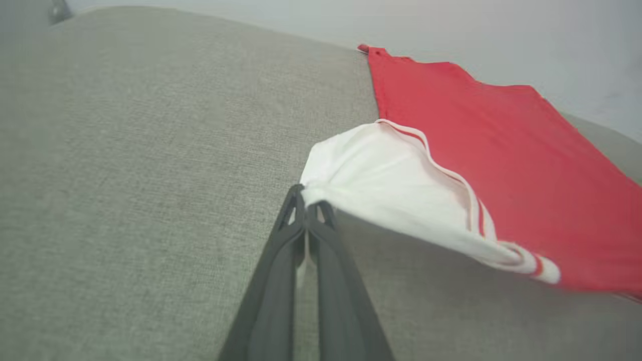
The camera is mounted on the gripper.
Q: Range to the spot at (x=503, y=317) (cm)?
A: The camera is 15.7cm from the spot at (x=503, y=317).
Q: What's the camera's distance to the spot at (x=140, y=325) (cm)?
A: The spot at (x=140, y=325) sits about 11.8cm away.
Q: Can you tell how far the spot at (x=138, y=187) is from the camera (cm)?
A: Its depth is about 15.9cm.
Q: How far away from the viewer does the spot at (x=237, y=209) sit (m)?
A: I'd say 0.163m.
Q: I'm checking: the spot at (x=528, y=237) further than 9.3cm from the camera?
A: Yes
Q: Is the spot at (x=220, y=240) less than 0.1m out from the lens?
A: No
